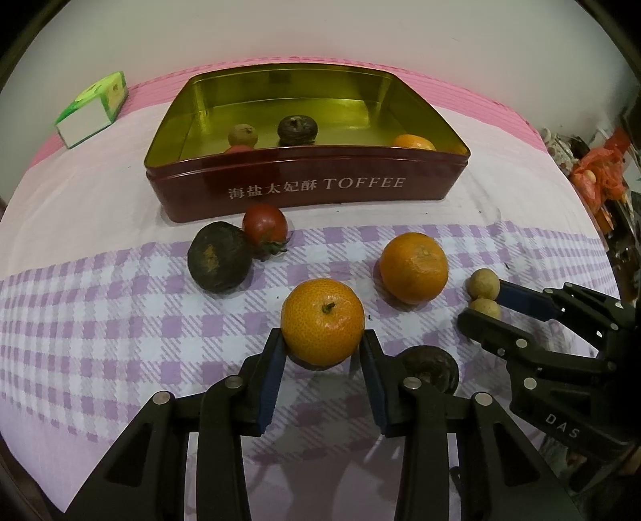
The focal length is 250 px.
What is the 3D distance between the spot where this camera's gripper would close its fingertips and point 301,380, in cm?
2.7

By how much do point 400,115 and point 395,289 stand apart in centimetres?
22.3

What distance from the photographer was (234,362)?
119mm

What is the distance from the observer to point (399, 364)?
0.297 ft

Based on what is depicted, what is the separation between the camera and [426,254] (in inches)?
4.96

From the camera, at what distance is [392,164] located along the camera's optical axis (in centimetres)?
14.6

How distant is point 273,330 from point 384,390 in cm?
6.2

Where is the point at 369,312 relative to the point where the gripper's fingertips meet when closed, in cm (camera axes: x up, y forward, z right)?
(1.0, 1.0, 2.9)

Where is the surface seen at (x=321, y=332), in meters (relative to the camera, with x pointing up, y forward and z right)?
(-0.027, 0.104, 0.000)

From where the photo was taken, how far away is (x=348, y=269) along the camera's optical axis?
0.497 ft

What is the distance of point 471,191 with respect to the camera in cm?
20.6

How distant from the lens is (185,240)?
0.147 meters

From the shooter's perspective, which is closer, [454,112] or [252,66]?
[252,66]

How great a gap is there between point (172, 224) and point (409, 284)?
0.160 meters

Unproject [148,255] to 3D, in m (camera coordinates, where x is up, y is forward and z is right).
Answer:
(0.010, 0.136, -0.115)

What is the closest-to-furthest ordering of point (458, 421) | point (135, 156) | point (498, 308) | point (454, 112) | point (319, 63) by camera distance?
point (458, 421) → point (498, 308) → point (135, 156) → point (319, 63) → point (454, 112)

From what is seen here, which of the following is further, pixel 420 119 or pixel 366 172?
pixel 420 119

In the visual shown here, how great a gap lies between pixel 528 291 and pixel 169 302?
0.237m

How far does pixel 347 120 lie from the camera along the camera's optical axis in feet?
0.760

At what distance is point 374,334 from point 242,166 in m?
0.114

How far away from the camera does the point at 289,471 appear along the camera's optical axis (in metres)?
0.096

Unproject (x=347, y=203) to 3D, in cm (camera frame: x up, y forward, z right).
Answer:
(4.9, 17.5, 2.0)

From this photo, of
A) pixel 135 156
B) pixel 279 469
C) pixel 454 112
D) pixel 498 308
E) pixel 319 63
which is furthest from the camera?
pixel 454 112

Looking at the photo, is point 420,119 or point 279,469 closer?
point 279,469

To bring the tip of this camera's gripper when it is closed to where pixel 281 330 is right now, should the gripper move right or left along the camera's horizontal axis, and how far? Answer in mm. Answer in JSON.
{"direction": "left", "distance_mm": 18}

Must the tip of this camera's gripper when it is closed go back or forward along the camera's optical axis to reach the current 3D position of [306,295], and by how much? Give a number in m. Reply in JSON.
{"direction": "back", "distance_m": 0.018}

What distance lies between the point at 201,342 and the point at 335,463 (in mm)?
99
